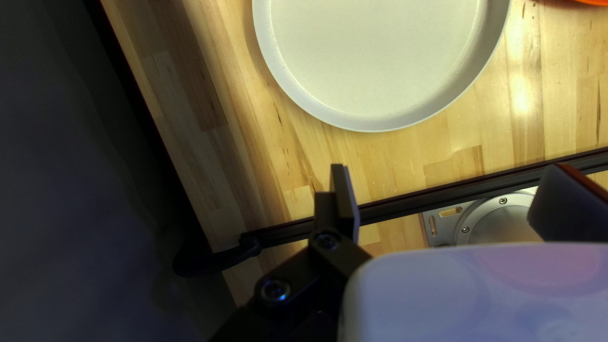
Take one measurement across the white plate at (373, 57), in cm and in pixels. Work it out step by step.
Physical span ≈ 22.5 cm
Edge pixels: (267, 66), (485, 66)
Span in the image = 485 - 267 = 218 px
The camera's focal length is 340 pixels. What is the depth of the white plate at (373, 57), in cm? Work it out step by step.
Depth = focal length × physical span / span in the image = 340 × 22.5 / 218 = 35.1 cm
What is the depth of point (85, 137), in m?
0.411
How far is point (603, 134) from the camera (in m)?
0.386
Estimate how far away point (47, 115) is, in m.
0.374
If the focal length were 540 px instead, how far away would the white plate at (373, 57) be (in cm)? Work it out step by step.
Depth = focal length × physical span / span in the image = 540 × 22.5 / 218 = 55.7 cm
